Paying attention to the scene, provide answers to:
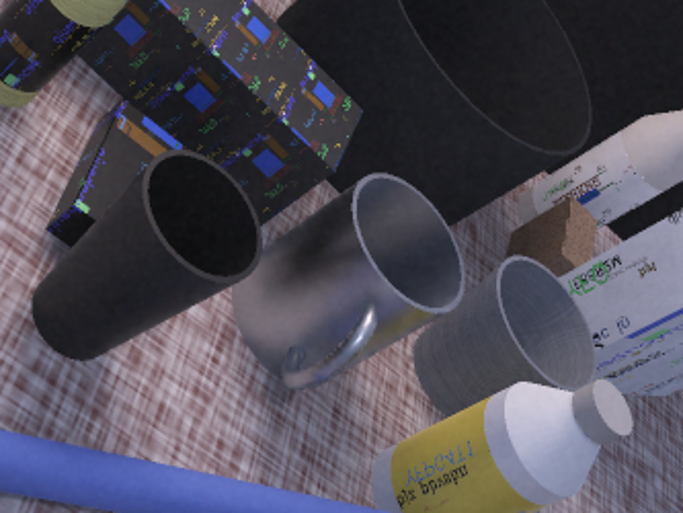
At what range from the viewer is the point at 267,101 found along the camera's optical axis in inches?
26.22

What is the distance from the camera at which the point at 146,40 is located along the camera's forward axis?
65.9 cm

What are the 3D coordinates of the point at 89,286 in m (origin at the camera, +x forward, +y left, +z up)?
(0.535, 0.113, -0.014)

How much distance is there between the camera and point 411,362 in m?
0.764

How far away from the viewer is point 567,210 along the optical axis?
2.897 feet

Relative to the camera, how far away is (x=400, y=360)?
2.484 feet

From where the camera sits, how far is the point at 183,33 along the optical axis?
65.0 centimetres

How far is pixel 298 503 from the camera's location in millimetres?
601

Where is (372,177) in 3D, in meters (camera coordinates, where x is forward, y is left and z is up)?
(0.646, -0.016, 0.042)

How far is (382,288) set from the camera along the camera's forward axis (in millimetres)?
612

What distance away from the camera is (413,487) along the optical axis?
66.3 cm
